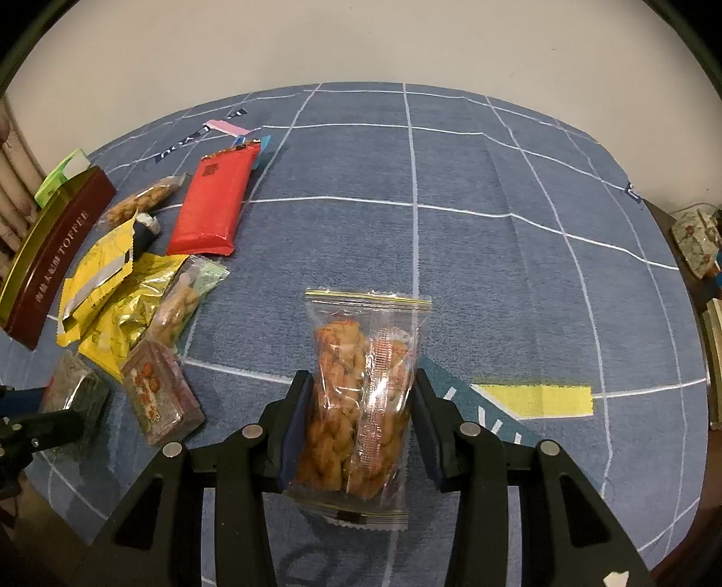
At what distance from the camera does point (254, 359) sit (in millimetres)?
132

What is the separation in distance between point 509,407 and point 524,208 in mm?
151

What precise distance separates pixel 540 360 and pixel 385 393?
0.091m

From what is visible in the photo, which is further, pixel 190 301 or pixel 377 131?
pixel 377 131

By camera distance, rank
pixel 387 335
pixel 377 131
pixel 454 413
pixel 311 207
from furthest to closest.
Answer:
pixel 377 131, pixel 311 207, pixel 387 335, pixel 454 413

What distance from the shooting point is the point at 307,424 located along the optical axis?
0.097 meters

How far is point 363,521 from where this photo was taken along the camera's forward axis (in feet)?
0.299

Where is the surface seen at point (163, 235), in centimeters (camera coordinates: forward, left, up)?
(17.8, 15.9, 5.8)

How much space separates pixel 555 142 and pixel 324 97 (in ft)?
1.003

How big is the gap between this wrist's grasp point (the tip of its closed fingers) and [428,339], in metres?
0.039

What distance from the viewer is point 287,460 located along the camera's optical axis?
0.228ft

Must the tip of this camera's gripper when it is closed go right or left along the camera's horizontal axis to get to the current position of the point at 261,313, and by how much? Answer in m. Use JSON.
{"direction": "left", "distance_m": 0.054}

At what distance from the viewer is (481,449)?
6.5 centimetres

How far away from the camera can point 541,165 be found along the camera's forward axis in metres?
0.212

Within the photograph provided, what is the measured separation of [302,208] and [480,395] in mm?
160

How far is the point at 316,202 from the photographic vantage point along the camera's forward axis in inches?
7.22

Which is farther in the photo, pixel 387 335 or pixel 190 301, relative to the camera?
pixel 190 301

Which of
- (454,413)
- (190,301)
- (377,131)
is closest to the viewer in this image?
(454,413)

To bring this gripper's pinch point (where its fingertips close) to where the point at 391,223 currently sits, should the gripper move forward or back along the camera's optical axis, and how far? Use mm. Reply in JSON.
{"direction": "forward", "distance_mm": 42}

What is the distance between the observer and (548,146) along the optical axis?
0.775 ft

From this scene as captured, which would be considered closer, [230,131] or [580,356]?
[580,356]

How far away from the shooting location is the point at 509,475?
61 mm

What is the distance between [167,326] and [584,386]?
0.784 ft

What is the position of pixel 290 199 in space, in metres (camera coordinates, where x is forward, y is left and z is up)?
(0.186, 0.050, 0.077)

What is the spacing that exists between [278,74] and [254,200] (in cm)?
31.2

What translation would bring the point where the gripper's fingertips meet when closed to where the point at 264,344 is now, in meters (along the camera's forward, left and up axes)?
(0.007, 0.050, 0.017)

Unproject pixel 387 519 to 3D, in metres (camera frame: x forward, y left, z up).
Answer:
(0.092, -0.012, -0.090)
